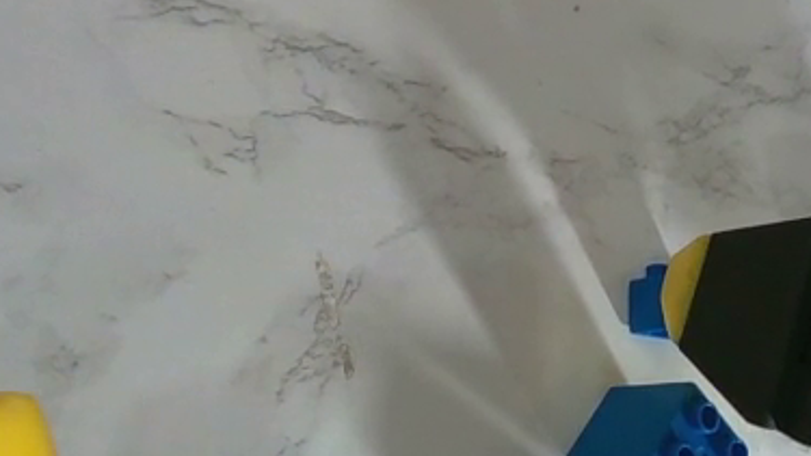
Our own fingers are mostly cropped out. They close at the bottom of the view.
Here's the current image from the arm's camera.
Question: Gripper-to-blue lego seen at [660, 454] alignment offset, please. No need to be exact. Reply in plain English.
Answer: The move is 5 centimeters right and 12 centimeters down.

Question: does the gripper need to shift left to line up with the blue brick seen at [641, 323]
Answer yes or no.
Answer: no

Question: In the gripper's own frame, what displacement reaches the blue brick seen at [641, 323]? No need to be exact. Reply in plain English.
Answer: The TCP reaches the blue brick seen at [641, 323] after a tool-frame translation of 6 centimeters right, 12 centimeters down and 17 centimeters forward.

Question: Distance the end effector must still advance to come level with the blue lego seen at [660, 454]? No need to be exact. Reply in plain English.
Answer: 11 centimeters from the fingertips.

